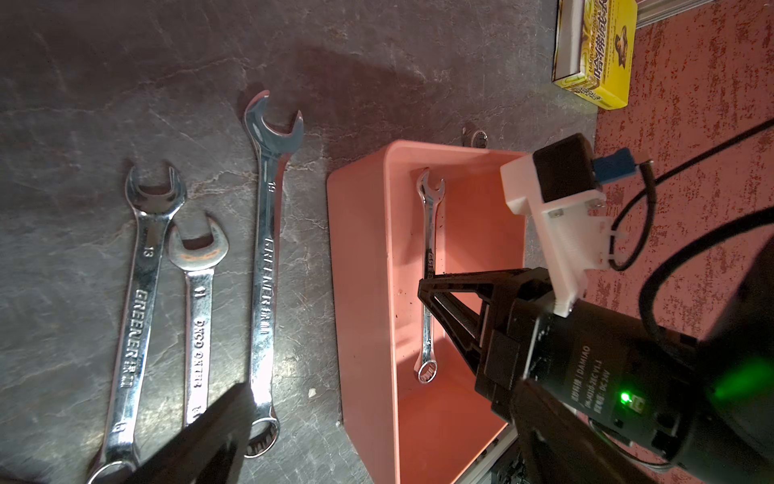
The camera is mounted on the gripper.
Right or left: which way to slide the gripper toward the small chrome wrench near (197, 263)? left
Distance from the jaw tips to the storage box near (420, 429) along the approach axis? (in cm) approx. 8.9 cm
how much further does the gripper need to advance to be level with the small chrome wrench near (197, 263)
(in cm) approx. 7.3 cm
My fingers vs the storage box near (420, 429): how far apart, left to right? (in cm) 3.4 cm right
